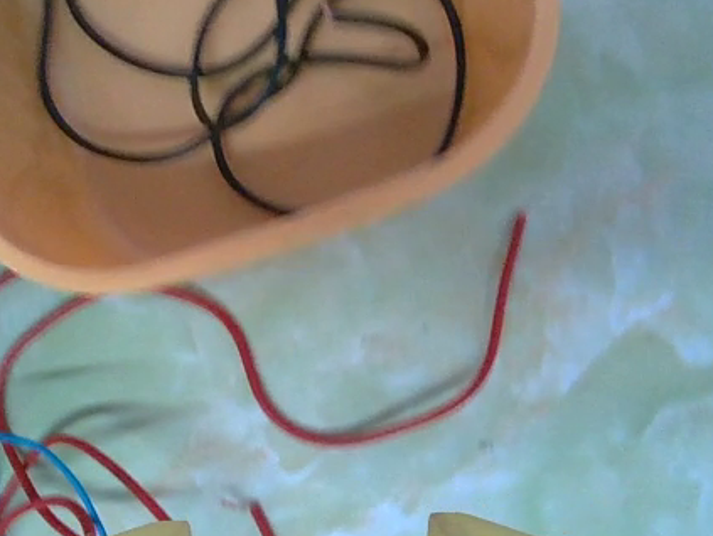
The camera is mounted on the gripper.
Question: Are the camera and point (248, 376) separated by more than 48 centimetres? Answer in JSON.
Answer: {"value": false}

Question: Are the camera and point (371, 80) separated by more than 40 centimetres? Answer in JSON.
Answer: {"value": false}

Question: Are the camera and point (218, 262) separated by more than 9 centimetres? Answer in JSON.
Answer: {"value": true}

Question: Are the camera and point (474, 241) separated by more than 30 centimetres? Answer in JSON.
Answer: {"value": false}

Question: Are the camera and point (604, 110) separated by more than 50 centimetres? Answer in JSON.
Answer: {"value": false}

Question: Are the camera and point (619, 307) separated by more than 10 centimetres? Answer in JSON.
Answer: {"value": true}

